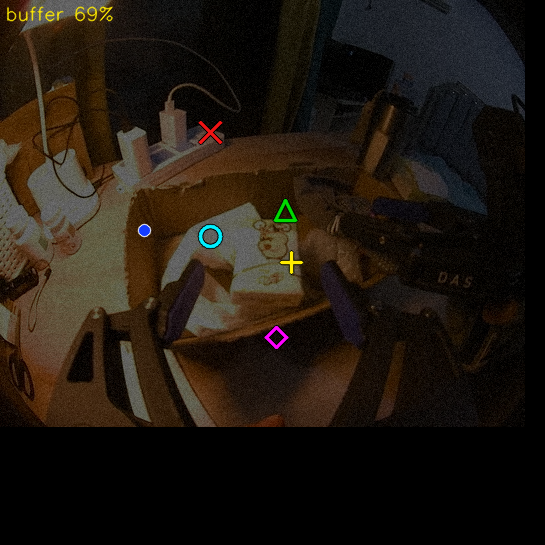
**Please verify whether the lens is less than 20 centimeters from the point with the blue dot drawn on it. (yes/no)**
yes

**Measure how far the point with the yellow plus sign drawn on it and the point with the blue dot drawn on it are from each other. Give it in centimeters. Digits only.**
12.9

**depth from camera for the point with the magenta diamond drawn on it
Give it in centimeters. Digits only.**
15.0

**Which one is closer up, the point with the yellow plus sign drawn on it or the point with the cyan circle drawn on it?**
point with the yellow plus sign drawn on it

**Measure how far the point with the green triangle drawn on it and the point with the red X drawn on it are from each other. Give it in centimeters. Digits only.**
21.0

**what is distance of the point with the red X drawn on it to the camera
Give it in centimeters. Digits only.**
33.4

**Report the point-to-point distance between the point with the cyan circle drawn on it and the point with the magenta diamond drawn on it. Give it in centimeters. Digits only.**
10.6

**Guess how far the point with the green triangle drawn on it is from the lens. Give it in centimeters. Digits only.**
23.3

